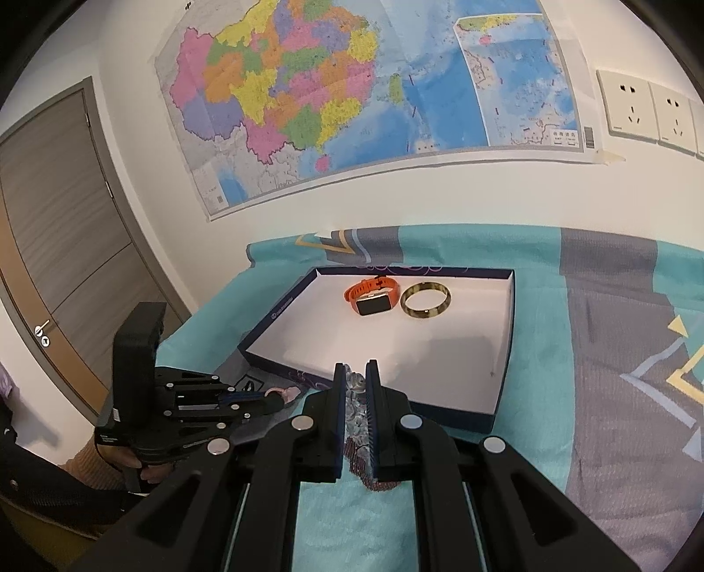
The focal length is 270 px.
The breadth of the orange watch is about sixty-five millimetres.
